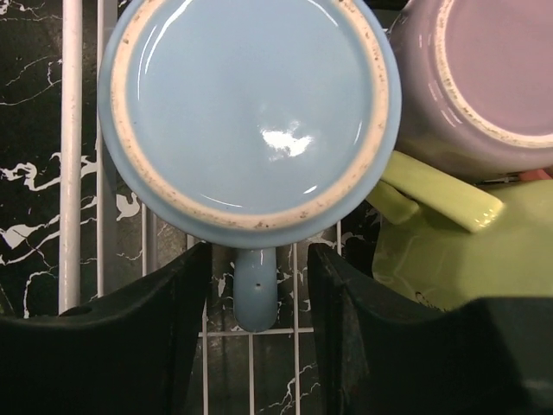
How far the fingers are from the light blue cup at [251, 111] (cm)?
6.3 cm
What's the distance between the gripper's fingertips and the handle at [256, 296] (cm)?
2.8 cm
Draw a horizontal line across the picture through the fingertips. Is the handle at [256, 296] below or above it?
below
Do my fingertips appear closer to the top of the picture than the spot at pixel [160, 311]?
yes
